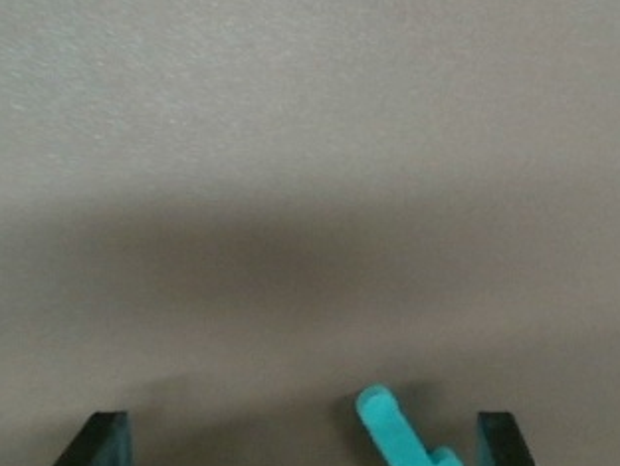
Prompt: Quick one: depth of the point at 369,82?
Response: 19.3 cm

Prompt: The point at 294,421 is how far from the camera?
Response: 20.0 cm

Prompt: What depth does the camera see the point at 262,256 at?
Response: 19.4 cm

